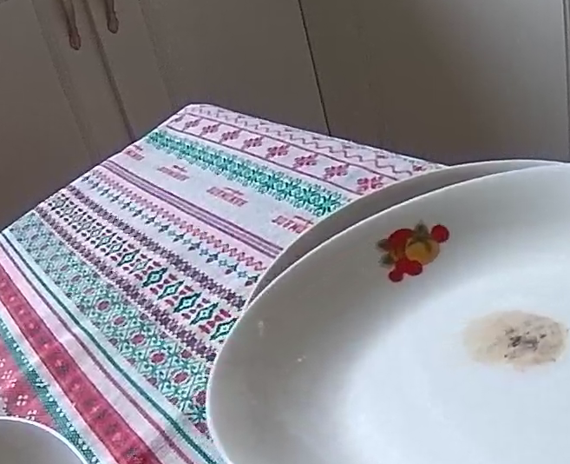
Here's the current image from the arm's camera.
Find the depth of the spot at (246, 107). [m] around 1.152 m
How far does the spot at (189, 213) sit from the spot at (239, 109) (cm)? around 77.6 cm
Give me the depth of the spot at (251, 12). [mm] around 1094 mm
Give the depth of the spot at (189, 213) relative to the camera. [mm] around 398 mm
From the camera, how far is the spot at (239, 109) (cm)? around 114.6 cm
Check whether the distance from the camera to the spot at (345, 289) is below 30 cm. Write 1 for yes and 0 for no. 1
